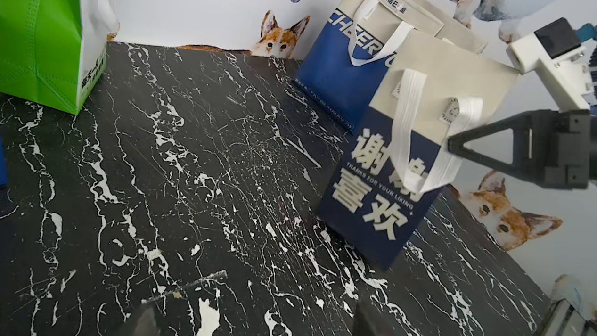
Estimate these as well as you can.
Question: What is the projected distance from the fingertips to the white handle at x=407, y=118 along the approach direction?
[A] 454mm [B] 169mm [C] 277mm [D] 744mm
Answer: [C] 277mm

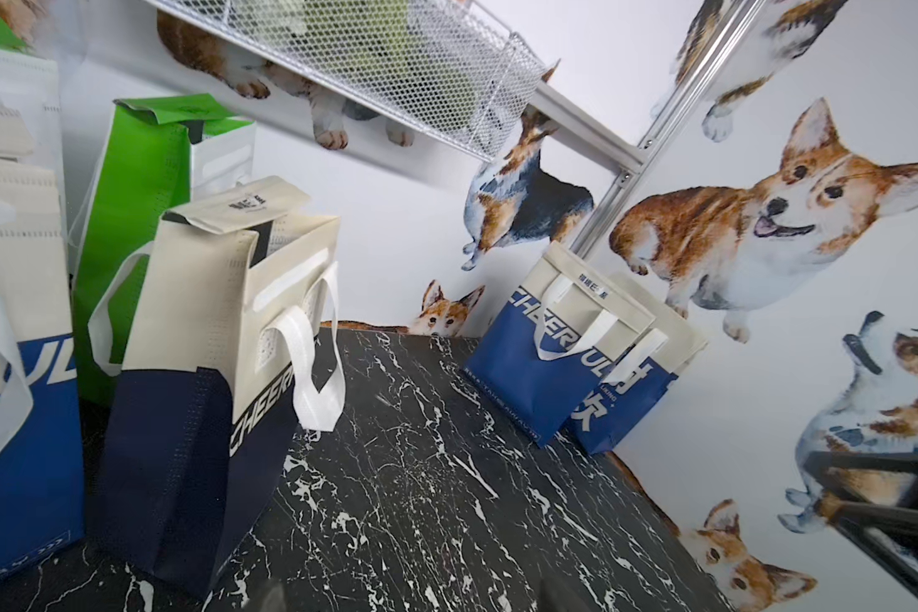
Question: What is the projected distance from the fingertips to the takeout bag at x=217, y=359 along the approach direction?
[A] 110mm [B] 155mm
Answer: [B] 155mm

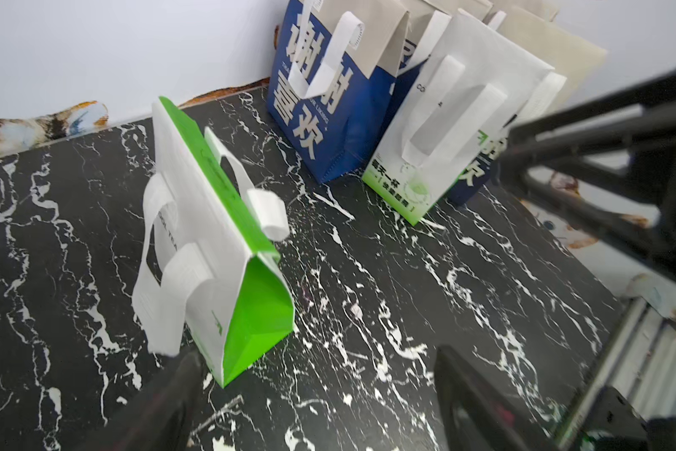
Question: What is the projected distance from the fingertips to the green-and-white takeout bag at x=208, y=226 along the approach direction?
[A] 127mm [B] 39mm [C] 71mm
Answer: [C] 71mm

